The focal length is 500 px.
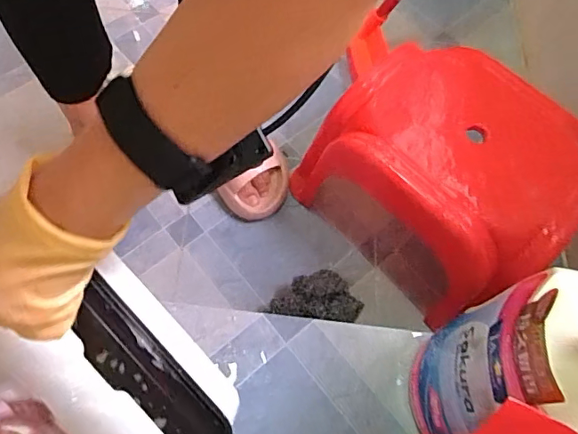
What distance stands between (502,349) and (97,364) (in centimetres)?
29.0

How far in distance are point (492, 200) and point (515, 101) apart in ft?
0.493

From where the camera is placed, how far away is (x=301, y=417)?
54.3 cm

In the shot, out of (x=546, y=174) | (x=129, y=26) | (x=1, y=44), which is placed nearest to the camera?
(x=546, y=174)

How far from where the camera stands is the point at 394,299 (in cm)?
77.5

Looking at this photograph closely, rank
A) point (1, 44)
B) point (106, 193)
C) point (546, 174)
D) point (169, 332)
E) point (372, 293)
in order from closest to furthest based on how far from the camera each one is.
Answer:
point (106, 193) → point (169, 332) → point (546, 174) → point (372, 293) → point (1, 44)

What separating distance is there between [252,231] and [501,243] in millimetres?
353

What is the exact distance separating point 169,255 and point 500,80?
0.538 metres

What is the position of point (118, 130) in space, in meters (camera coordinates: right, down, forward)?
(-0.086, -0.044, 0.243)

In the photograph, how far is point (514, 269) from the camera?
2.066 ft

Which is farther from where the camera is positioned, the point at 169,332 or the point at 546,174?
the point at 546,174

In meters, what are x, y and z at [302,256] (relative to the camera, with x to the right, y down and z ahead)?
(0.018, 0.057, 0.765)

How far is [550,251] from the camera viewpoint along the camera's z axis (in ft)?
2.083

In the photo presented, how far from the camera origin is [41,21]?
529 millimetres

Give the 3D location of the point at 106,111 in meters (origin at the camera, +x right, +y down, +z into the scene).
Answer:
(-0.093, -0.054, 0.243)

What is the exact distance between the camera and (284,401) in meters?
0.546

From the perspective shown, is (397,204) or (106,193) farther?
(397,204)

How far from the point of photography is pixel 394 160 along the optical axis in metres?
0.635

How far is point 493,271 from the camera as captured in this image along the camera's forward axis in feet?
2.066

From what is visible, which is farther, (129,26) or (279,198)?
(129,26)

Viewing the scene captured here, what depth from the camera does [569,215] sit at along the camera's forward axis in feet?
2.061

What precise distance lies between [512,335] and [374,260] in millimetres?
432

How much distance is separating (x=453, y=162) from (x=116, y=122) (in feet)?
1.646
